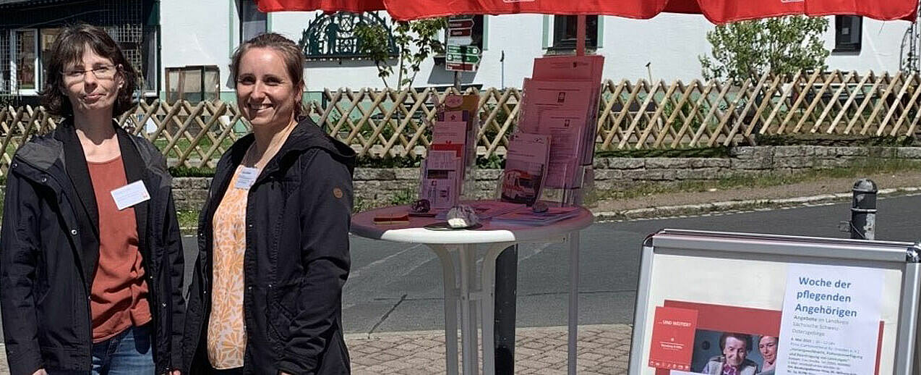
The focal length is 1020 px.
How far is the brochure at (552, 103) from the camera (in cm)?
375.4
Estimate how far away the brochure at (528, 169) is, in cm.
373.6
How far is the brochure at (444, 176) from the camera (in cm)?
368.6
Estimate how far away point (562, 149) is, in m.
3.662
